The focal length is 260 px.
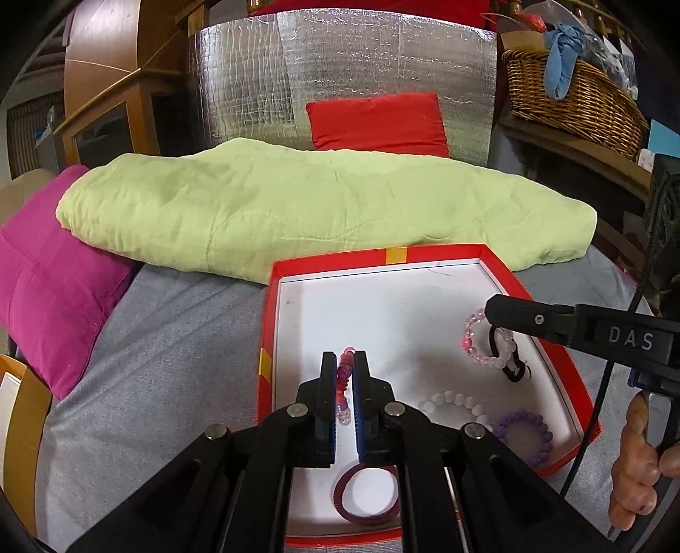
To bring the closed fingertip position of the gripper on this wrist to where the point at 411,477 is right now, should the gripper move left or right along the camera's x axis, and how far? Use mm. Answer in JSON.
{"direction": "right", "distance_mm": 18}

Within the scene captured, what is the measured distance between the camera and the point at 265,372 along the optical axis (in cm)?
19.5

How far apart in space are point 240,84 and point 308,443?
0.911 metres

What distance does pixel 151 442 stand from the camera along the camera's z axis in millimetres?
154

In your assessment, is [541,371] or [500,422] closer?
[500,422]

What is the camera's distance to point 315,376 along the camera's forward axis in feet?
0.693

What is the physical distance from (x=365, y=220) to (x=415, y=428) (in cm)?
24.8

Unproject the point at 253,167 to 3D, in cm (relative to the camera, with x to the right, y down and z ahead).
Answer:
(-14.5, -21.0, 38.7)

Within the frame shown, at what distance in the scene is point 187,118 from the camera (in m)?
0.611

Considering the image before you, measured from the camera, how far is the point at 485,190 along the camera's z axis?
0.346m

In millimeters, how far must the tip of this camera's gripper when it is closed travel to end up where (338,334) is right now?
112

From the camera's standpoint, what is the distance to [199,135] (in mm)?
667

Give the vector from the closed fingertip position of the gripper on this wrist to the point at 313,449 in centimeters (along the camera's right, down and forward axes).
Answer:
(-0.8, 1.4, -6.1)

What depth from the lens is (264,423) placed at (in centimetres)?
7.3

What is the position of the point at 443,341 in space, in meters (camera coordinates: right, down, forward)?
(0.096, 0.046, 0.226)

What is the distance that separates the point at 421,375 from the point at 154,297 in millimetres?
340

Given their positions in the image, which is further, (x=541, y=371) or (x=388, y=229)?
(x=388, y=229)

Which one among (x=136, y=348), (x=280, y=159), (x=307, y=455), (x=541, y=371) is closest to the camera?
(x=307, y=455)

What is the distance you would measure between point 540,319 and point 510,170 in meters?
1.027

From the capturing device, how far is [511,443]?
14.5 centimetres

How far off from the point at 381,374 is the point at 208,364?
0.161m

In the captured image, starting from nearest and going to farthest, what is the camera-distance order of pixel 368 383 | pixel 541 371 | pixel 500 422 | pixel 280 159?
pixel 368 383, pixel 500 422, pixel 541 371, pixel 280 159

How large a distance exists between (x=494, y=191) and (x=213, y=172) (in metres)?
0.439

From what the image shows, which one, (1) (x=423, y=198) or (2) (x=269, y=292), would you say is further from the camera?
(1) (x=423, y=198)

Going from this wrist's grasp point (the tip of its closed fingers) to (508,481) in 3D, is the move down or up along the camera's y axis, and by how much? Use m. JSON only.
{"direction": "down", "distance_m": 0.018}

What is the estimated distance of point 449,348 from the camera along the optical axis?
0.722 ft

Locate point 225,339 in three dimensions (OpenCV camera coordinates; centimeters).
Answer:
(-11.7, 4.8, 24.4)
